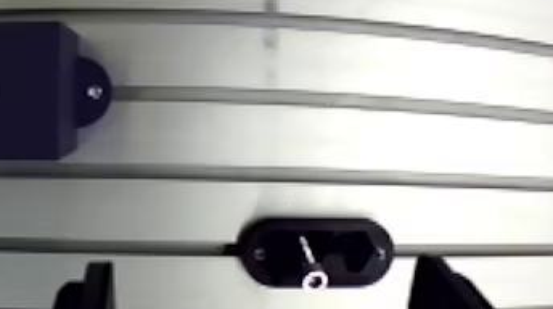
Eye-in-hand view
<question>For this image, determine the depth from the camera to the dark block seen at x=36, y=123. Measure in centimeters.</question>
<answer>30.6 centimeters.</answer>
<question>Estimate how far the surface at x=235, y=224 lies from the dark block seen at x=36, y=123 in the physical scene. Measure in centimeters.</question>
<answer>15.1 centimeters.</answer>
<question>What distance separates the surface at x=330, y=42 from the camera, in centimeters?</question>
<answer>40.1 centimeters.</answer>
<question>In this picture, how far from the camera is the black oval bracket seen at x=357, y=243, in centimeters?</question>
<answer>39.1 centimeters.</answer>
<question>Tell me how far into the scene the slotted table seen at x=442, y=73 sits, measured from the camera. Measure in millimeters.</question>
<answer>417 millimeters.</answer>
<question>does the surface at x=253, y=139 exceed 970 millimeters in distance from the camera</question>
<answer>No.</answer>
